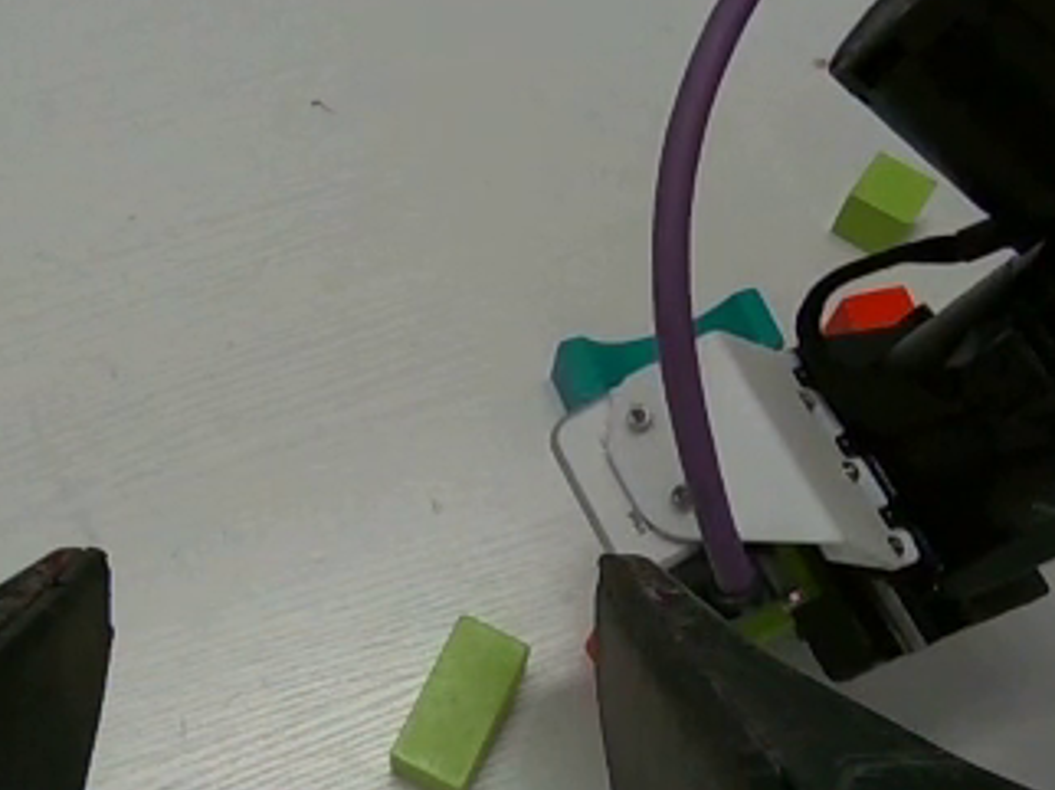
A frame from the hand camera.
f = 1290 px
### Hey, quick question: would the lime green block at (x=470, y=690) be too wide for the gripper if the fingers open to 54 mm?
No.

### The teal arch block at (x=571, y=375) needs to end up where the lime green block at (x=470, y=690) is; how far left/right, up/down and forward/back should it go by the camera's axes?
Left: 38 mm, down: 98 mm and back: 50 mm.

